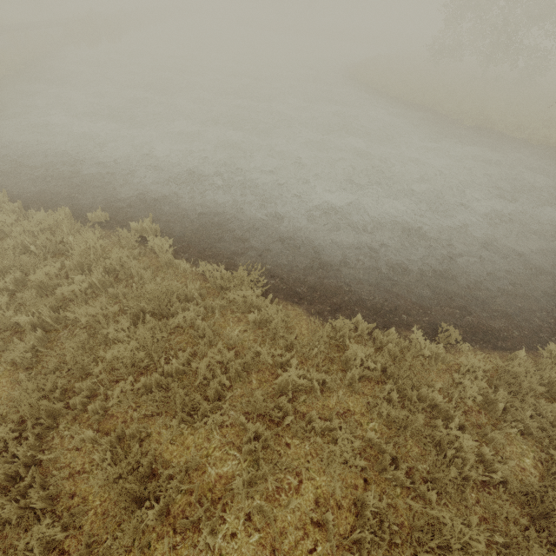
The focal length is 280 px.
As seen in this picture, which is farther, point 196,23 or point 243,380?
point 196,23

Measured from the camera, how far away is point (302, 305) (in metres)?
5.11

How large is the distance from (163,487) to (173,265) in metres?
3.73

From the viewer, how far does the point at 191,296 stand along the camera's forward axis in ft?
16.0

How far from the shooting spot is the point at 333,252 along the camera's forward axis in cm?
634

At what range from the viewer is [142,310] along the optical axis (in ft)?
15.0

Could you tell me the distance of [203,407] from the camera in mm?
3393

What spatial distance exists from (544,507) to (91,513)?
483 cm

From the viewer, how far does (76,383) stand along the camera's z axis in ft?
11.7

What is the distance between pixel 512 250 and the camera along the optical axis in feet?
22.6

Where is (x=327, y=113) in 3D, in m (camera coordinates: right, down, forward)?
(2.55, -8.56, 14.45)

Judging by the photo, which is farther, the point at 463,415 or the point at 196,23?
the point at 196,23

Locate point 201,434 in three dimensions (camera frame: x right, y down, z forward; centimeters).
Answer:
(-96, 197, 350)

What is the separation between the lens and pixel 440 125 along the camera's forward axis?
14094 millimetres

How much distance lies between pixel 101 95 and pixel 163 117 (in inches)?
182

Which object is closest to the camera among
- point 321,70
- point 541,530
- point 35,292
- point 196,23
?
point 541,530

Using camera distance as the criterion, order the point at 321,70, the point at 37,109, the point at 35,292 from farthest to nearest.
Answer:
the point at 321,70, the point at 37,109, the point at 35,292

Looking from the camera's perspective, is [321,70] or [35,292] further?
[321,70]

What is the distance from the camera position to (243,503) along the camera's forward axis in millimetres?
3057

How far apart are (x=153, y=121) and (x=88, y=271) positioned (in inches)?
369

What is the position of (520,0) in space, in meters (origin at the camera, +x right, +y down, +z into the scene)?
(16.36, -18.71, 18.73)

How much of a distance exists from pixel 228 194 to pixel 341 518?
726 centimetres
